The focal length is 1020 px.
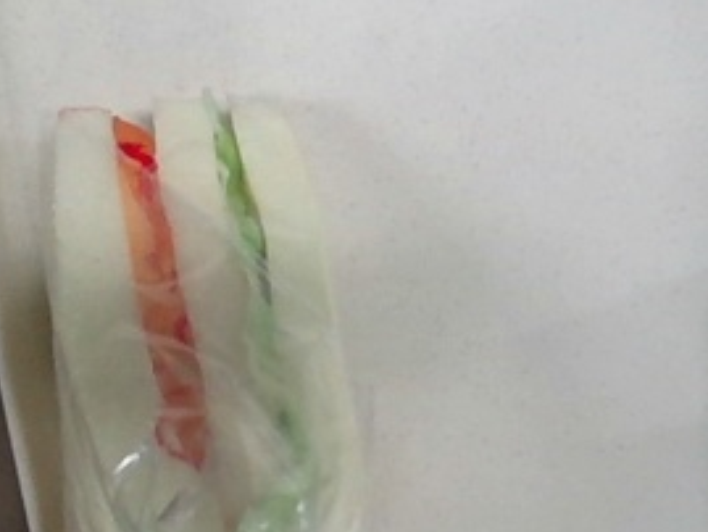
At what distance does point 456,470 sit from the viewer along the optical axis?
0.246 metres

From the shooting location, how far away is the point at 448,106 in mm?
230

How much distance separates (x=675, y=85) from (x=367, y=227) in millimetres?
77

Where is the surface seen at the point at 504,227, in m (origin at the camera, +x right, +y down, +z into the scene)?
(0.035, -0.009, 0.236)

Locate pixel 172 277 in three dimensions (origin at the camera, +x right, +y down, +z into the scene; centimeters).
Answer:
(-3.2, 0.2, 18.0)

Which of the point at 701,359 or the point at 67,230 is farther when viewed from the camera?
the point at 701,359

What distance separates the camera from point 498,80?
23.0cm

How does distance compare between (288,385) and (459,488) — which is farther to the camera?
(459,488)

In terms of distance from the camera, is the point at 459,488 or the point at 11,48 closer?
the point at 11,48

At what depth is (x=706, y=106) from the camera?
9.23 inches

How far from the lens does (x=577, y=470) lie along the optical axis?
24.9 cm

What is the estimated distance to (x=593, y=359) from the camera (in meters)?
0.244

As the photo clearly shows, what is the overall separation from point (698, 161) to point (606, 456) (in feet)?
0.243

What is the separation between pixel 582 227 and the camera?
238mm

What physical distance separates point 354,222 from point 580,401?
7.1 centimetres

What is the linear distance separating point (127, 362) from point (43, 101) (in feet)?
0.258

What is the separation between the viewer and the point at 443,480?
0.246m
